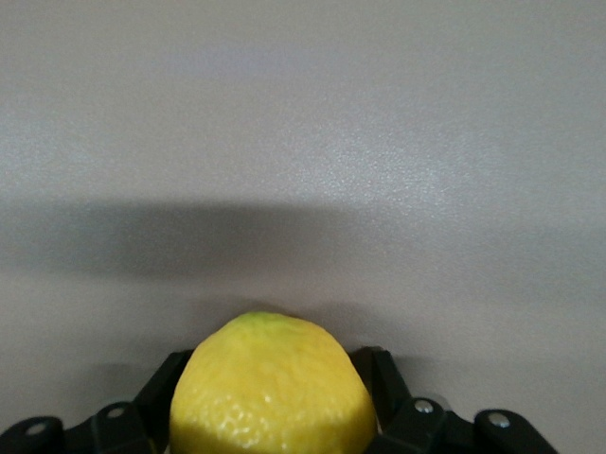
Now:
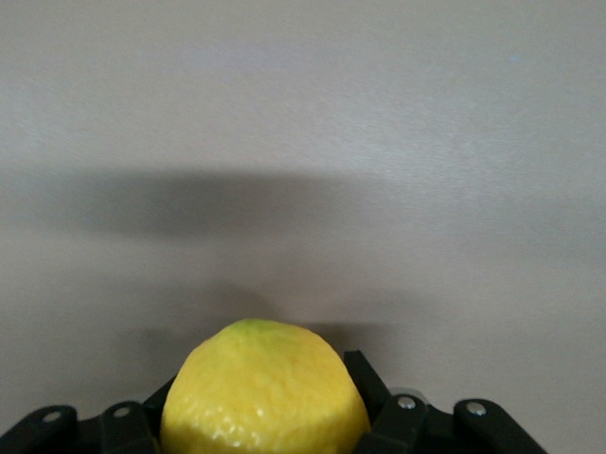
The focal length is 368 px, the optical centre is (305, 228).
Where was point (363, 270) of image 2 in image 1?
[348, 231]
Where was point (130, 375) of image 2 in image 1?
[73, 365]
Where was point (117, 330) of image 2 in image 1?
[60, 309]
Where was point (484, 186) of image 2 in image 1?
[483, 133]
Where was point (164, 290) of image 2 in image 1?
[115, 259]
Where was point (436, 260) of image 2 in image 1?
[431, 219]
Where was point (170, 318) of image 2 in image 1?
[123, 292]
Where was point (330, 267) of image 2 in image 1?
[310, 228]
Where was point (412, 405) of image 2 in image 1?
on the gripper
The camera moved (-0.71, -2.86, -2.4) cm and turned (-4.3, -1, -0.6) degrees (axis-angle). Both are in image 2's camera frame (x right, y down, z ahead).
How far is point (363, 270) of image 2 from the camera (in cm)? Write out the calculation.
Match in image 1: (348, 231)
Lens distortion: small
Without the rotation = (348, 231) rotated by (4.3, 1, 0.6) degrees = (355, 204)
Parallax in y = 204 - 270 = -66 px
Pixels from centre = 204 - 228 = -24 px
Depth = (focal length * move down - pixels from centre * move ahead) / parallax = (368 * (-2.86) - (-24) * (-2.4)) / (-66) = (-1052.48 - 57.6) / (-66) = -1110.08 / (-66) = 16.8 cm
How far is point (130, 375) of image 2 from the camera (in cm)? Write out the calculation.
Match in image 1: (73, 365)
Lens distortion: small
Without the rotation = (73, 365) rotated by (4.3, 1, 0.6) degrees = (86, 331)
Parallax in x = 86 - 130 = -44 px
Pixels from centre = 86 - 305 = -219 px
Depth = (focal length * move right - pixels from centre * move ahead) / parallax = (368 * (-0.71) - (-219) * (-2.4)) / (-44) = (-261.28 - 525.6) / (-44) = -786.88 / (-44) = 17.9 cm
